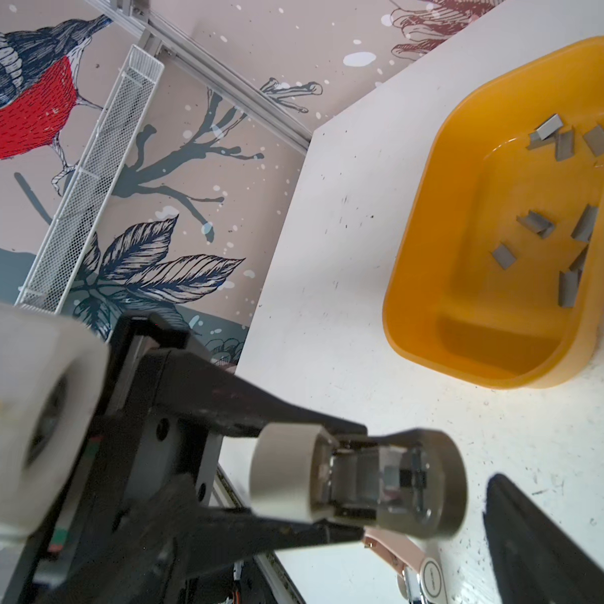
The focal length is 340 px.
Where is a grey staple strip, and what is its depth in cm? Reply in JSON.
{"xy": [584, 221], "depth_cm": 26.3}
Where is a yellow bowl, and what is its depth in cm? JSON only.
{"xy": [476, 319], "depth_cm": 31.0}
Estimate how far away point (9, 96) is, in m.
0.56
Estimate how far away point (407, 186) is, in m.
0.46
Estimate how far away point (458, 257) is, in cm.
34.6
